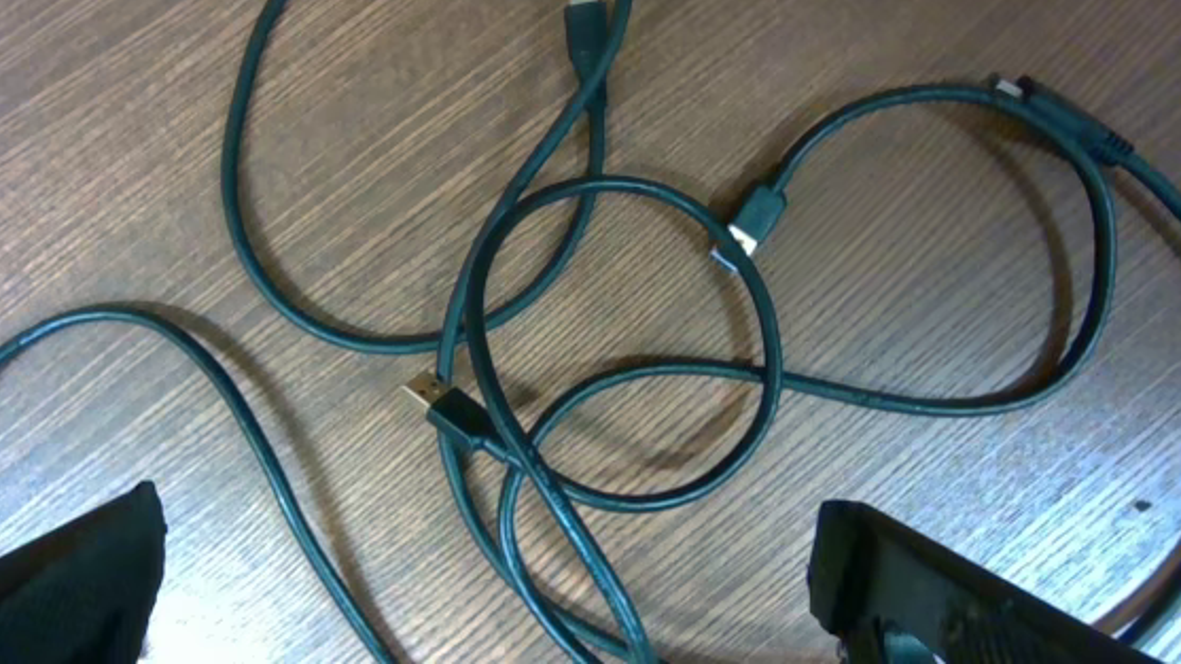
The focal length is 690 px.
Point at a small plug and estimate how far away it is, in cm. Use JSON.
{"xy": [1101, 141], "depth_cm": 24.4}
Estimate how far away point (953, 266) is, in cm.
24.5
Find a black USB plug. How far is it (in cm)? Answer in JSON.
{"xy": [586, 13], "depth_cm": 25.3}
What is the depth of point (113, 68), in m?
0.260
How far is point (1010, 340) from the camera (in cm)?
24.1
